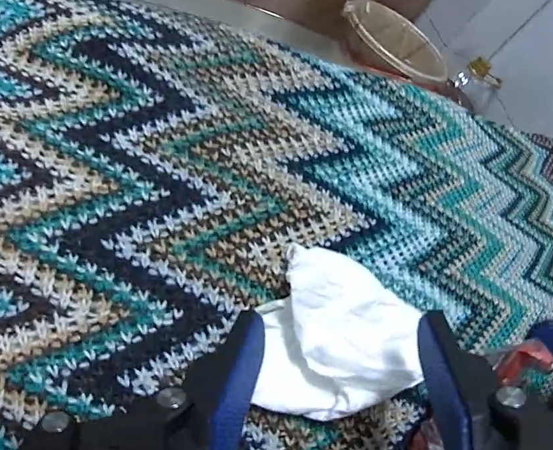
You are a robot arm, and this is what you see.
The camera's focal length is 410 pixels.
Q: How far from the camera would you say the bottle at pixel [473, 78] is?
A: Looks like 0.860 metres.
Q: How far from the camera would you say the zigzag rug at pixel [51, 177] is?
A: Looks like 0.120 metres.
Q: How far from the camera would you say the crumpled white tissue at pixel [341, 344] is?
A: Looks like 0.131 metres.
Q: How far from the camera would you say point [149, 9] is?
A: Looks like 0.172 metres.
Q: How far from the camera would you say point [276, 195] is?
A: Looks like 0.160 metres.
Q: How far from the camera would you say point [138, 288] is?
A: Looks like 0.120 metres.
